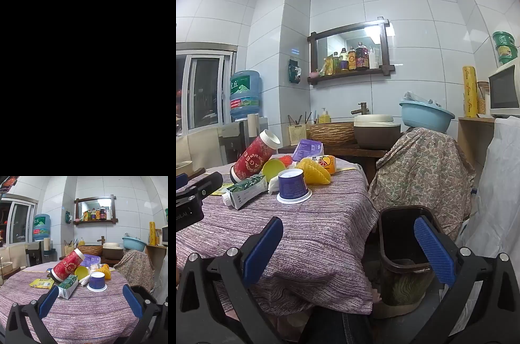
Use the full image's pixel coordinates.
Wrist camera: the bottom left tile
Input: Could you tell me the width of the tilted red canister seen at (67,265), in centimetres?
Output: approximately 7.3 cm
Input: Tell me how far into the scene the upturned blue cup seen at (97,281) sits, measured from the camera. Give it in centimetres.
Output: approximately 31.0 cm
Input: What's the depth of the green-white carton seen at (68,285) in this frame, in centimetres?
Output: approximately 26.2 cm
